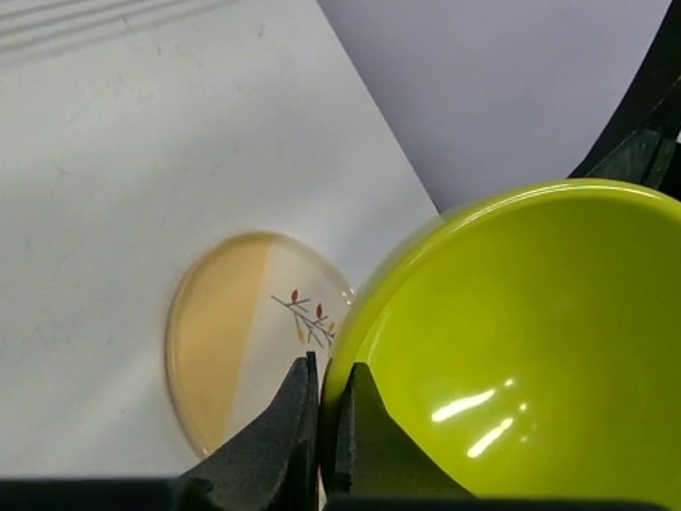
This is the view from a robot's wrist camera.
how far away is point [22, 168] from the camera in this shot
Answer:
36.2 cm
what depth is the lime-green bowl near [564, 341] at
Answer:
16.5 cm
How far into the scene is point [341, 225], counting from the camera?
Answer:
57.3 cm
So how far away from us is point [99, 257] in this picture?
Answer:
37.9 cm
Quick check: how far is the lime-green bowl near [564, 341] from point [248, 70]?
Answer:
44.6 cm
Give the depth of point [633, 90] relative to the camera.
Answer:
21.8 cm
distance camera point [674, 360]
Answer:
15.4 cm
